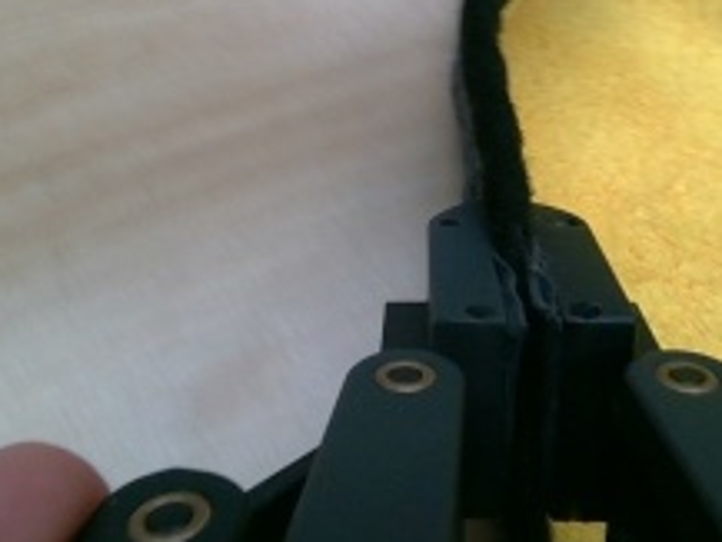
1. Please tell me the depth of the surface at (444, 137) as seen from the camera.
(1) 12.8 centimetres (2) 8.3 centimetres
(1)
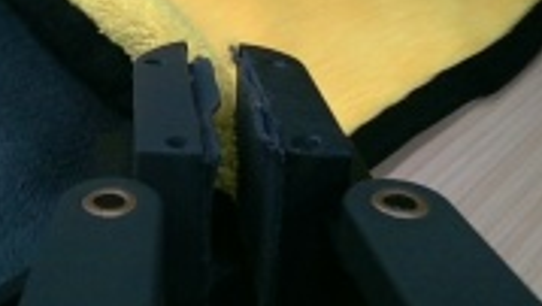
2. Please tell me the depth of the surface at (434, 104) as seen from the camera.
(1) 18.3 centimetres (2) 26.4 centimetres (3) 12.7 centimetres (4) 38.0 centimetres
(1)
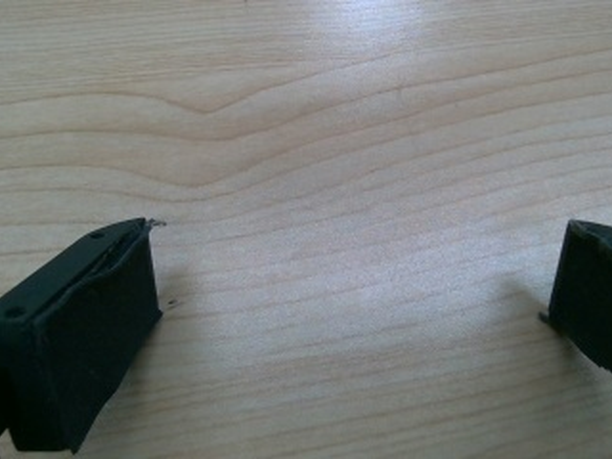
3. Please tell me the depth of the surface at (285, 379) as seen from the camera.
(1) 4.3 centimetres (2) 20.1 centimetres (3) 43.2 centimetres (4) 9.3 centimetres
(4)
